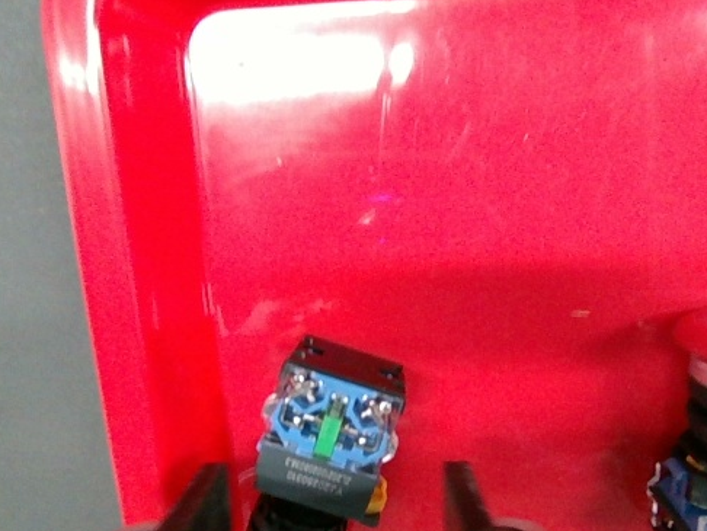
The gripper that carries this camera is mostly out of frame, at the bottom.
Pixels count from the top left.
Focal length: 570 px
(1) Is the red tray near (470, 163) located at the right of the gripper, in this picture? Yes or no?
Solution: Yes
